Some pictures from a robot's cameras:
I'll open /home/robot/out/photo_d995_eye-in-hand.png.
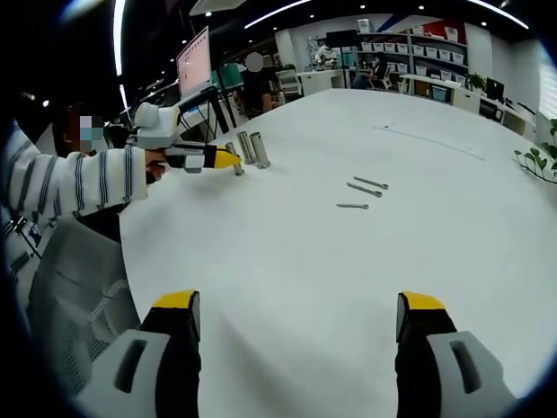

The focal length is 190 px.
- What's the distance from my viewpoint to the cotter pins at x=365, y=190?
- 23.6 cm
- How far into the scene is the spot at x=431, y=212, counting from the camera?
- 17.8 cm
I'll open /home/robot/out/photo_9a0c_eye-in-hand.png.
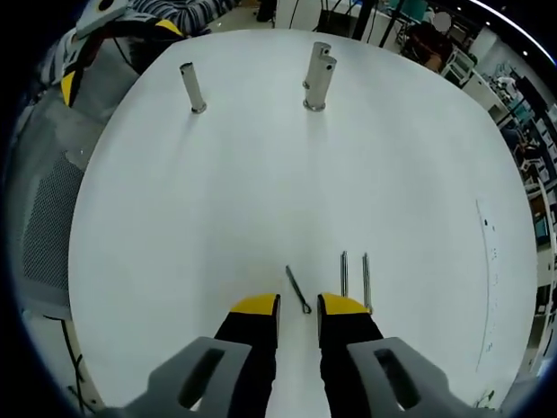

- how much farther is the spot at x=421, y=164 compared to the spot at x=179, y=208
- 3.0 cm
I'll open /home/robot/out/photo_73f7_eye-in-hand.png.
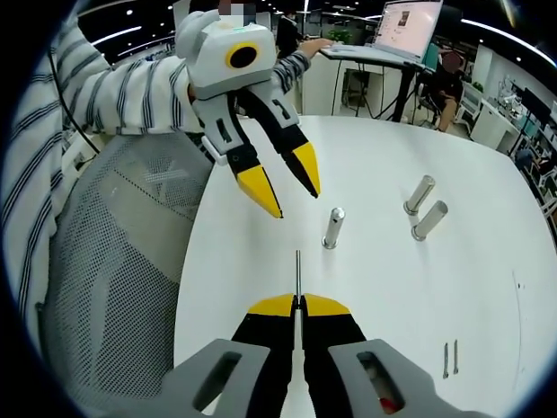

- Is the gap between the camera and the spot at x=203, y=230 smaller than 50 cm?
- Yep
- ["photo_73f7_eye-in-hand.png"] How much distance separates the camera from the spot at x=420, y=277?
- 17.8 cm
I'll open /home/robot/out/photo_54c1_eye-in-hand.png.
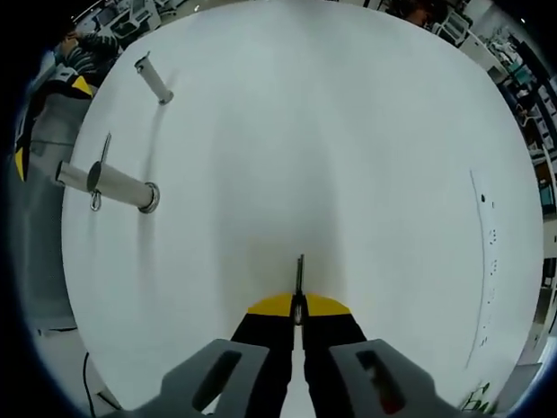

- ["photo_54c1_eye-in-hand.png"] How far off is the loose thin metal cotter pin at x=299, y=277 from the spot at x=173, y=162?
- 13.5 cm
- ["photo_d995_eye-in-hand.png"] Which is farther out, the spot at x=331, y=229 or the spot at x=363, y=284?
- The spot at x=331, y=229
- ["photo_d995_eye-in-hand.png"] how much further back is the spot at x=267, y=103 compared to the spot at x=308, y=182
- 175.3 cm
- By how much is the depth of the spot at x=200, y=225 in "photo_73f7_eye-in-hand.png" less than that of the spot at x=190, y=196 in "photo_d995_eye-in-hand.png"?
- 8.8 cm
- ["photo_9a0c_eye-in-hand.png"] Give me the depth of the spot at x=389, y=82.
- 23.6 cm
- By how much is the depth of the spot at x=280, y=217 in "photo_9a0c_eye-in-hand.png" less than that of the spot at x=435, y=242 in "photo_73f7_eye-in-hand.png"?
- 5.5 cm
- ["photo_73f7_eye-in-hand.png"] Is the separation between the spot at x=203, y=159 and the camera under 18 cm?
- Nope
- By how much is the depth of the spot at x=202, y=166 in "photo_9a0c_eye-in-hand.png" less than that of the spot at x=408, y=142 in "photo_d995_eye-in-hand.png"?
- 15.0 cm
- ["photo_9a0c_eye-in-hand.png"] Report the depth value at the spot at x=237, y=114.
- 18.2 cm
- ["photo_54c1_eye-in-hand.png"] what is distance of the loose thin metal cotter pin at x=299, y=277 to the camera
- 12.2 cm
